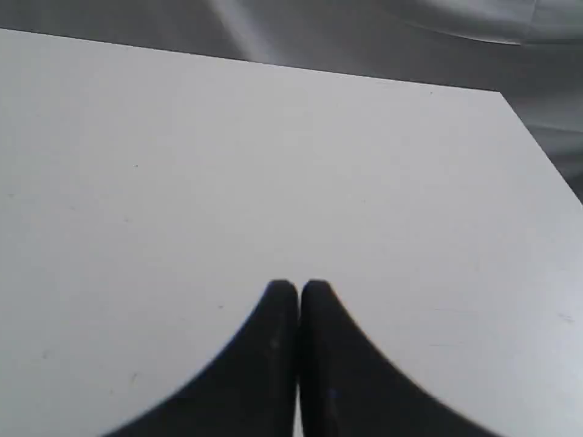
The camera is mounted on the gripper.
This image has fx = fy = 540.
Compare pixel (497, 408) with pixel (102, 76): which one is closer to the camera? Pixel (497, 408).
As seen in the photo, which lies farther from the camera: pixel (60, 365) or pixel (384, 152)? Pixel (384, 152).
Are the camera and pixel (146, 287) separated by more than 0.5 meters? No.
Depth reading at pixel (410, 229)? 0.445 meters.
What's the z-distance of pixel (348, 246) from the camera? 0.412 meters.
